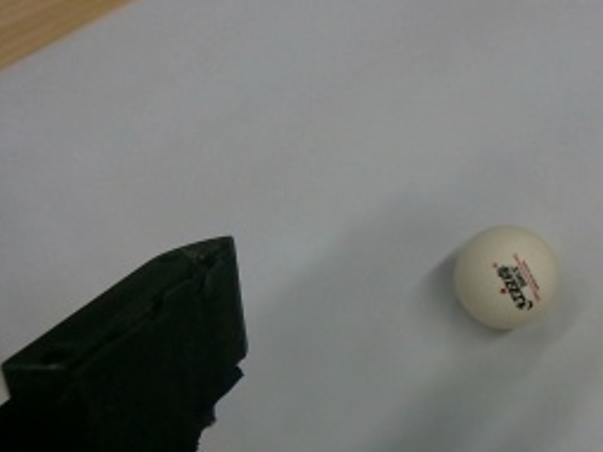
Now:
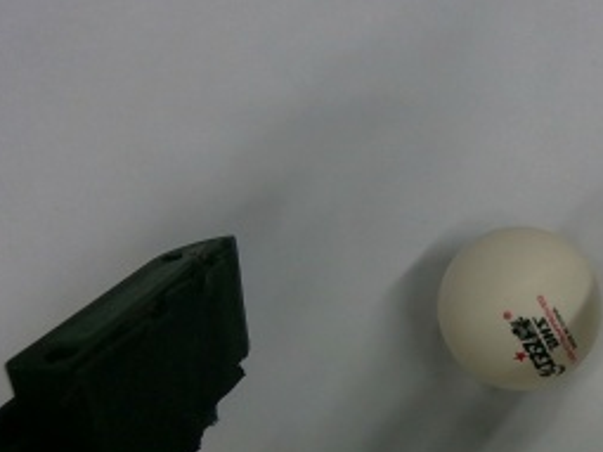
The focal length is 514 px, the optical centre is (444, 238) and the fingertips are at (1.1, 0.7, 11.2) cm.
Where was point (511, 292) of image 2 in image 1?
[497, 253]
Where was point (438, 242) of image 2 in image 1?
[457, 247]
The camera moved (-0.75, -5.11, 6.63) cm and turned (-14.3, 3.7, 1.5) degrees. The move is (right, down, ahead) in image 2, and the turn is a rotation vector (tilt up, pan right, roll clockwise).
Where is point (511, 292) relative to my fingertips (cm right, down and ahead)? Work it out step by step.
In image 1: (497, 253)
Lens distortion: small
Corrected for the turn = (497, 253) rotated by (14.3, -3.7, -1.5) degrees = (463, 122)
Parallax in y = 122 - 292 = -170 px
Pixels from centre = 122 - 238 = -116 px
Depth = (focal length * move down - pixels from centre * move ahead) / parallax = (514 * (-5.11) - (-116) * 6.63) / (-170) = (-2626.54 - (-769.08)) / (-170) = -1857.46 / (-170) = 10.9 cm
Right of the camera = (x - centre x) * depth / focal length = (511 - 444) * 10.9 / 514 = 1.4 cm
Down from the camera = (y - centre y) * depth / focal length = (292 - 238) * 10.9 / 514 = 1.1 cm
From the fingertips = (right, down, depth) - fingertips = (1.4, 1.1, 10.9) - (1.1, 0.7, 11.2) = (0.3, 0.4, -0.3) cm
Would closing now pinch that exact spot? yes
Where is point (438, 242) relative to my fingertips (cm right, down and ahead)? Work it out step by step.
In image 1: (457, 247)
Lens distortion: small
Corrected for the turn = (457, 247) rotated by (14.3, -3.7, -1.5) degrees = (422, 117)
Parallax in y = 117 - 242 = -125 px
Pixels from centre = 117 - 238 = -121 px
Depth = (focal length * move down - pixels from centre * move ahead) / parallax = (514 * (-5.11) - (-121) * 6.63) / (-125) = (-2626.54 - (-802.23)) / (-125) = -1824.31 / (-125) = 14.6 cm
Right of the camera = (x - centre x) * depth / focal length = (438 - 444) * 14.6 / 514 = -0.2 cm
Down from the camera = (y - centre y) * depth / focal length = (242 - 238) * 14.6 / 514 = 0.1 cm
From the fingertips = (right, down, depth) - fingertips = (-0.2, 0.1, 14.6) - (1.1, 0.7, 11.2) = (-1.3, -0.6, 3.4) cm
Would closing now pinch that exact spot? no
